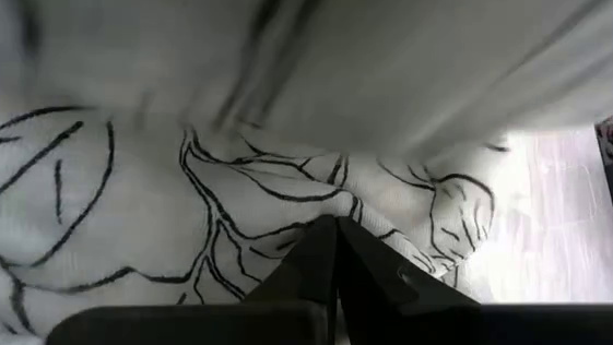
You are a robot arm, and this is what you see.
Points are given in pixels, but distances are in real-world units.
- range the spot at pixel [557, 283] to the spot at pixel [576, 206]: 5.7 centimeters.
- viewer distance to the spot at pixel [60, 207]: 9.1 centimeters.
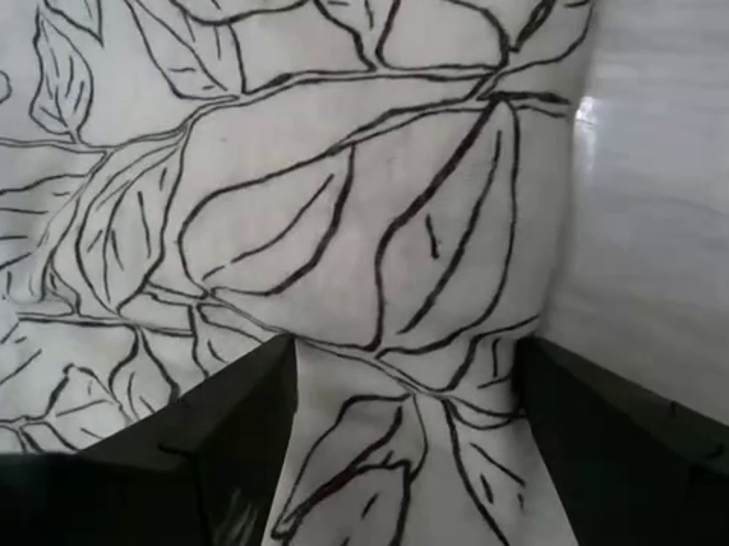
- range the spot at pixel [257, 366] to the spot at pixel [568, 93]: 7.6 centimeters.
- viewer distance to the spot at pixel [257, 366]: 8.4 centimeters.
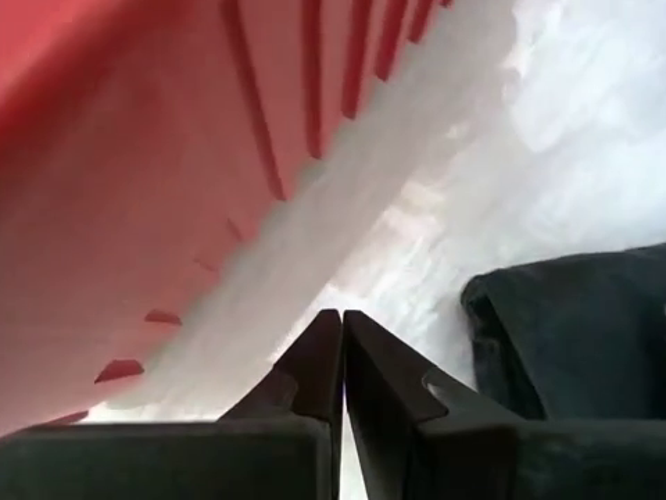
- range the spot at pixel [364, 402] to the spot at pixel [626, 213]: 26.3 centimeters.
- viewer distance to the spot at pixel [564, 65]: 30.2 centimeters.
